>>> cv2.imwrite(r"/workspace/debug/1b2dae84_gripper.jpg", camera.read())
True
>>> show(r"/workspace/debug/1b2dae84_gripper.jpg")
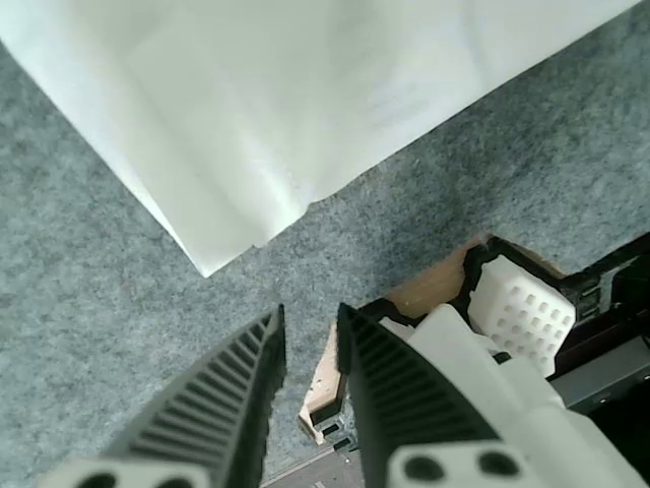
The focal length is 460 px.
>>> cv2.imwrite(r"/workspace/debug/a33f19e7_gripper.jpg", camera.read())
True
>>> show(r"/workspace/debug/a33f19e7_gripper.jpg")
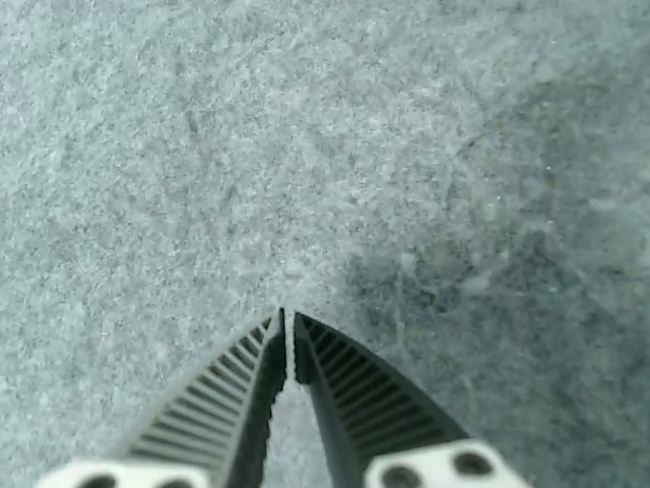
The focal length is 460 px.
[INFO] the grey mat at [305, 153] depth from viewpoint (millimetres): 164
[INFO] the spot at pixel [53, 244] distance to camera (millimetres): 194
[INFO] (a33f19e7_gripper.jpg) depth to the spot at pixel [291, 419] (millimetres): 146
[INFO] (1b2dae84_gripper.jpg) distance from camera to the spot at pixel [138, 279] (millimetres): 148
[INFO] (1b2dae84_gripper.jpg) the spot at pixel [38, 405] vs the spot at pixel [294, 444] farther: spot at pixel [294, 444]
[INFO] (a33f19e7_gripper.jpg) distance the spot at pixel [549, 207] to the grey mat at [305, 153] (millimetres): 81
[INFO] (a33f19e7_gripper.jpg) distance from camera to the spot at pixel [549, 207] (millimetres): 134
